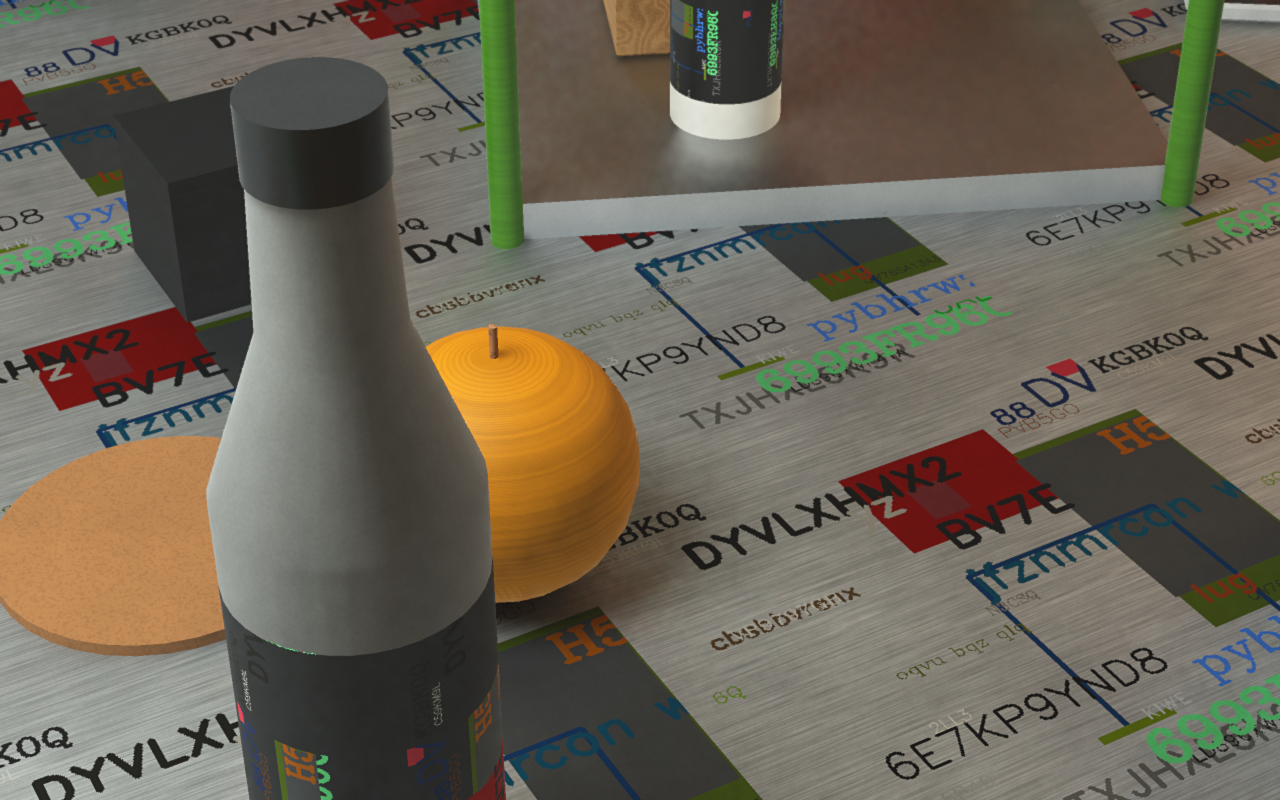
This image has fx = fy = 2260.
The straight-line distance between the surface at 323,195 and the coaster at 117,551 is 28.2cm.
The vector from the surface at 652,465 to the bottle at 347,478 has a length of 27.1cm.
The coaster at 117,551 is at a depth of 67.8cm.
